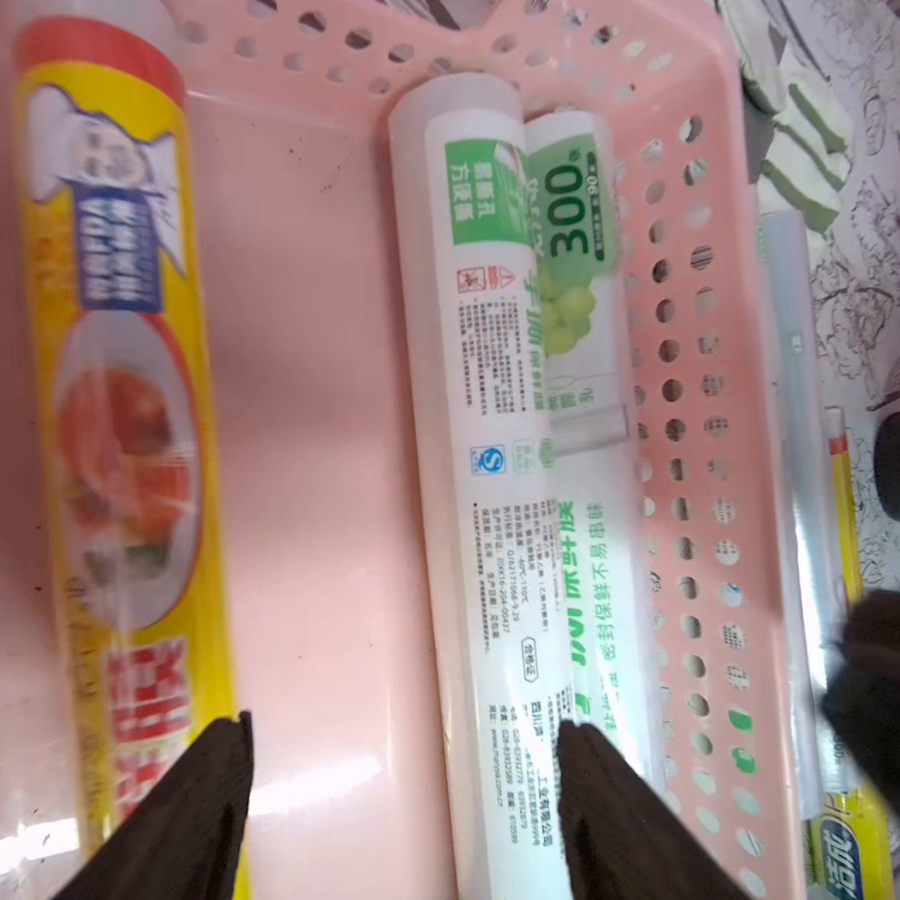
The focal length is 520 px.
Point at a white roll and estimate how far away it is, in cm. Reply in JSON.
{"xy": [486, 453], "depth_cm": 16.7}
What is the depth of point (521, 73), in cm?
17.8
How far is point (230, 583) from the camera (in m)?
0.167
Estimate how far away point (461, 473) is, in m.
0.169
